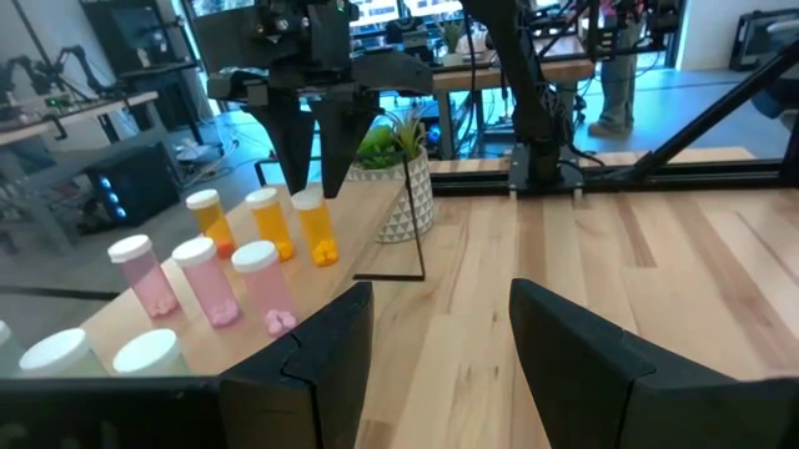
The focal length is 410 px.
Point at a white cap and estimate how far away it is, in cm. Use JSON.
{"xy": [195, 250], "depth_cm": 26.5}
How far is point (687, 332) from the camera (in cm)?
40.4
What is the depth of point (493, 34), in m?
0.527
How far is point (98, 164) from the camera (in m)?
2.696
